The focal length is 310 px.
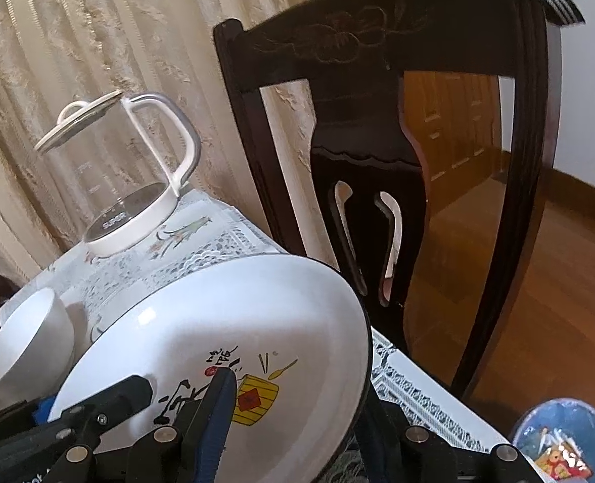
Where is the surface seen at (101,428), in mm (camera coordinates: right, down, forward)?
(-89, 79, 100)

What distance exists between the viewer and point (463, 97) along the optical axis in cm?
128.0

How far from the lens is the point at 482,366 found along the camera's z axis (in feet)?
0.97

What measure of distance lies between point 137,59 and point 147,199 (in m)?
0.42

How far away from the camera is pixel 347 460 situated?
107 mm

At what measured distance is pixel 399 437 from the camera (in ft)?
0.23

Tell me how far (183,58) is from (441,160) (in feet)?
3.92

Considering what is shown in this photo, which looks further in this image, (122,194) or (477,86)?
(477,86)

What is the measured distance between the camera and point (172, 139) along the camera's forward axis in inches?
24.42

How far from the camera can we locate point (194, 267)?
0.852ft

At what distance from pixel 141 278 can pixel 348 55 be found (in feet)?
0.96

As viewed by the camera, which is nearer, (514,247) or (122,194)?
(514,247)

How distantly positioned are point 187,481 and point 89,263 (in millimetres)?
399

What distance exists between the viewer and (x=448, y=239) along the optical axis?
1.29 metres

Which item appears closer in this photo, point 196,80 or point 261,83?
point 261,83

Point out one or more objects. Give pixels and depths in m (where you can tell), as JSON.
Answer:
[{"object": "dark chair", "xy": [367, 165], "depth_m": 0.321}, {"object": "blue bin", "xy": [564, 449]}, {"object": "bowl", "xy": [28, 337]}]

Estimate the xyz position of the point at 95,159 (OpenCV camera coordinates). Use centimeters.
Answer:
(-24.4, -11.1, 31.5)

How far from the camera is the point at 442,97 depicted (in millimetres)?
1203
